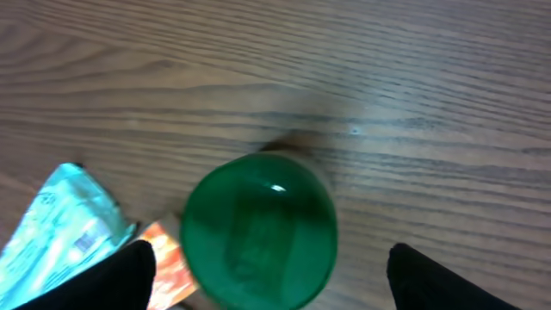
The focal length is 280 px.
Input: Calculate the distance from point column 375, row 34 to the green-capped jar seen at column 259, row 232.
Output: About 0.147 m
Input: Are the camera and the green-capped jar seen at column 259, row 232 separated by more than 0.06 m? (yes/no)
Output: Yes
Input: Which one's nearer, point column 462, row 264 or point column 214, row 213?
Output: Point column 214, row 213
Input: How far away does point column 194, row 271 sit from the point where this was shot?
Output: About 0.114 m
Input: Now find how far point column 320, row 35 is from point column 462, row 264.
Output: About 0.173 m
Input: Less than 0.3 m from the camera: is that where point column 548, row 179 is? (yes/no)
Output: Yes
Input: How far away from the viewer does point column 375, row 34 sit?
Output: About 0.178 m
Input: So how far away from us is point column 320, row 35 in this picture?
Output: About 0.184 m
